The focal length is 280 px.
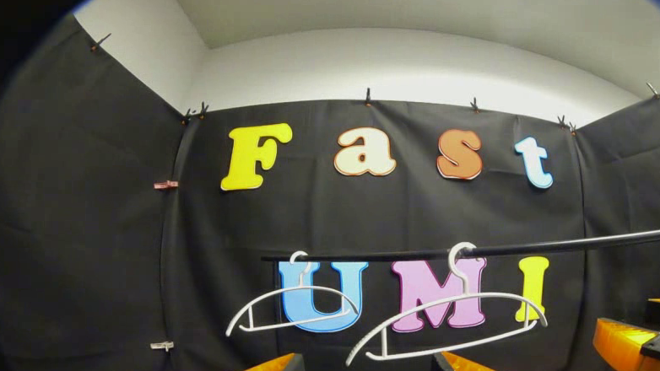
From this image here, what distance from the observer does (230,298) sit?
0.884 m

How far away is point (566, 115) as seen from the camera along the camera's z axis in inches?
45.70

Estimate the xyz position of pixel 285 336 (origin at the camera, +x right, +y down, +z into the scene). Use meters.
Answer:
(-0.175, 0.586, 0.795)

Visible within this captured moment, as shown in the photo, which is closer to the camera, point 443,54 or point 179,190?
point 179,190

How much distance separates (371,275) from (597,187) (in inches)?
44.09

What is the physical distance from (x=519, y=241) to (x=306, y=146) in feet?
3.063

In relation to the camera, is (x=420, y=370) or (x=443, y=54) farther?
(x=443, y=54)

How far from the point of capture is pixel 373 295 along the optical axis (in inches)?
31.91

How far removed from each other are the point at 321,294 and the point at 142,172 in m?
0.869

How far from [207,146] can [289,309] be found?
2.795 ft

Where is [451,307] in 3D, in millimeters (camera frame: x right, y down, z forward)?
(413, 467, 767)

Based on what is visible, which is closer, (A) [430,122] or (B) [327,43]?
(A) [430,122]

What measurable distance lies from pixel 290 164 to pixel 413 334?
0.846 metres

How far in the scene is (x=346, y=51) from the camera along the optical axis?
59.45 inches

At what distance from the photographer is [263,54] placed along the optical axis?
1.615 m

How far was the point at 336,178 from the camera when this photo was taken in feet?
3.307

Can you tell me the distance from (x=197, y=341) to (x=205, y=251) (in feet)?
1.393

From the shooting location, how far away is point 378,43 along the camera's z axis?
1.521 m

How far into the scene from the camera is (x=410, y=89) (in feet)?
4.383

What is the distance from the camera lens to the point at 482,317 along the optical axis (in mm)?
737

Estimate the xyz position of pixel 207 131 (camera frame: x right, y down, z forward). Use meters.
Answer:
(-0.572, -0.306, 1.149)
